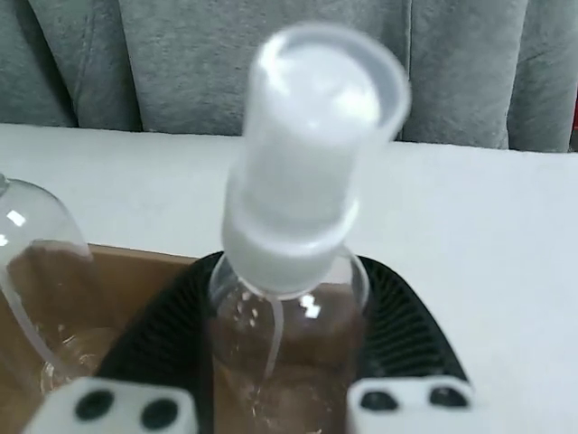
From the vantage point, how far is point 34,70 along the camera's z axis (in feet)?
1.194

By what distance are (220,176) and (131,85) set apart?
0.455ft

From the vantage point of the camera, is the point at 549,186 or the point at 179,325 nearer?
the point at 179,325

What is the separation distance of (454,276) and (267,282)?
151 millimetres

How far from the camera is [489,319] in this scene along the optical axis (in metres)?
0.197

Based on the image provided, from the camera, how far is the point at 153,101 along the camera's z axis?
0.349m

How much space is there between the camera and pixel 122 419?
0.072m

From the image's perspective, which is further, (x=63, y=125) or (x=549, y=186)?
(x=63, y=125)

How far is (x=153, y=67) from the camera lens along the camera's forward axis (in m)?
0.326

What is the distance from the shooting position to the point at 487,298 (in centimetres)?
20.7

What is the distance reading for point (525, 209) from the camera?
0.257 m

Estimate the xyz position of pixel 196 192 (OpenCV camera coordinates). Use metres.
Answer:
(-0.070, -0.017, 0.280)

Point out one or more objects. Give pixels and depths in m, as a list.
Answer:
- held bottle (289, 363): 0.111 m

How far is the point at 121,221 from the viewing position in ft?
0.842

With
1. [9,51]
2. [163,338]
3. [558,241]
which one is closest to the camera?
[163,338]

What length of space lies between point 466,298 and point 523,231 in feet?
0.226

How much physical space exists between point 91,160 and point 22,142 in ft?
0.257

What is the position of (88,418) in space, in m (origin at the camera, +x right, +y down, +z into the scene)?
(-0.036, 0.035, 0.070)
